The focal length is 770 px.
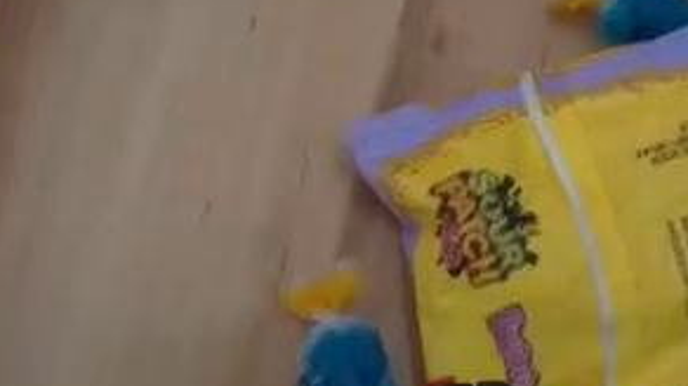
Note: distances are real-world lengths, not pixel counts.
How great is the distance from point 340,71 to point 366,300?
48 millimetres

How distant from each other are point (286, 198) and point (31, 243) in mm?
49

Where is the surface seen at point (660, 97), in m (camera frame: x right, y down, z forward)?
(0.066, -0.020, 0.159)

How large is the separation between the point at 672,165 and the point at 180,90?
102mm

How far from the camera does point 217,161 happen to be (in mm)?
157

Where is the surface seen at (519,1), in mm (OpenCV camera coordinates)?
(39, -42, 174)

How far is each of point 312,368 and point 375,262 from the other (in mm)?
27

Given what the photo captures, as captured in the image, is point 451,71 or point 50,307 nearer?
point 50,307

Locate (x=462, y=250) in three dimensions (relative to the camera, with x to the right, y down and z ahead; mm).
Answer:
(23, 11, 146)

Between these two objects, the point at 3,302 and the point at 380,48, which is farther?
the point at 380,48

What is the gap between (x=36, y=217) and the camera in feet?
0.49

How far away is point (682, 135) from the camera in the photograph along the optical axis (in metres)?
0.16

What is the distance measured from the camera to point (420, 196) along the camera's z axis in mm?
147

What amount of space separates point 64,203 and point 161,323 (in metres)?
0.03

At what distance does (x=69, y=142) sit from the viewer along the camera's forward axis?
0.15m

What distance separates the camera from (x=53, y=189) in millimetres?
152

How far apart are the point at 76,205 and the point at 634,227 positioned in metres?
0.11

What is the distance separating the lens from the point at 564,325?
14.7cm

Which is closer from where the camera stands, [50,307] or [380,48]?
[50,307]

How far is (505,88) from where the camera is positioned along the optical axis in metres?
0.16

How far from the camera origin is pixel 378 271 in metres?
0.16
